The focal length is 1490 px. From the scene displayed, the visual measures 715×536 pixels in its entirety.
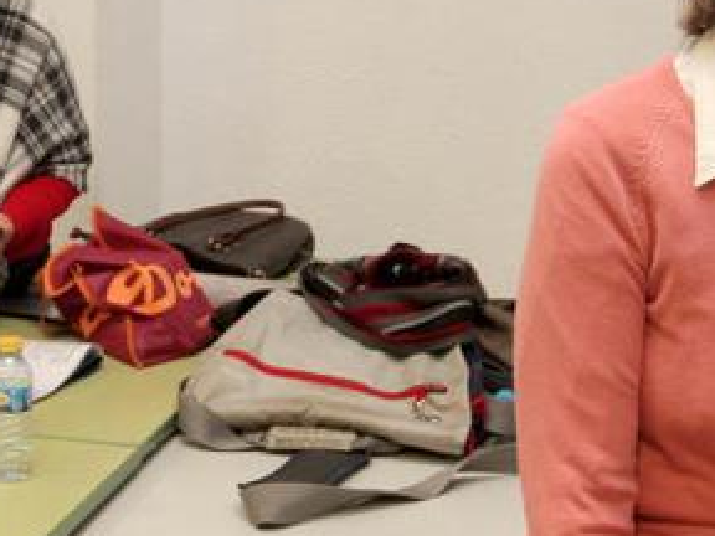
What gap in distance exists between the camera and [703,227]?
4.57ft

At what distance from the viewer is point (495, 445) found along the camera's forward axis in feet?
7.56

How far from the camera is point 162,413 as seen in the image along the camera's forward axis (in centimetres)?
238

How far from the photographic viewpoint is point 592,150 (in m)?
1.40

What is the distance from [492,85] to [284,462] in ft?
5.35

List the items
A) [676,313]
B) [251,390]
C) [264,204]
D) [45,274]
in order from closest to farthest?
1. [676,313]
2. [251,390]
3. [45,274]
4. [264,204]

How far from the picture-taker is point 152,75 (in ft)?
12.2

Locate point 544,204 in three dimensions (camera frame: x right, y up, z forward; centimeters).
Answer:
(17, 6, 142)

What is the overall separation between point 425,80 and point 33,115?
43.0 inches

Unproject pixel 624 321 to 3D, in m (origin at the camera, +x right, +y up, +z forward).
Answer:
(0.24, -0.05, 1.40)

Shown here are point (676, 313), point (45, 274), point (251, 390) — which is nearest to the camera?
point (676, 313)

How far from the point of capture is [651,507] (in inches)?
57.2

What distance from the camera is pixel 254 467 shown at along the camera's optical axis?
2260 millimetres

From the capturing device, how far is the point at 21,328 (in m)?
2.87

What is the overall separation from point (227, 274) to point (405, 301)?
2.37ft

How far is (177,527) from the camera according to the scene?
2.02 meters

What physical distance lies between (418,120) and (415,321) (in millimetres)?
1337

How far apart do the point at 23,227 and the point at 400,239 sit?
116 cm

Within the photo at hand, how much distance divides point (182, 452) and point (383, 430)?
12.4 inches

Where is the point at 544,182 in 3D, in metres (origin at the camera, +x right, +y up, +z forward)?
(0.17, 0.08, 1.43)

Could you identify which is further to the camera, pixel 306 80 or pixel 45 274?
pixel 306 80

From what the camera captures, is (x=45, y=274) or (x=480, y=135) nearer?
(x=45, y=274)
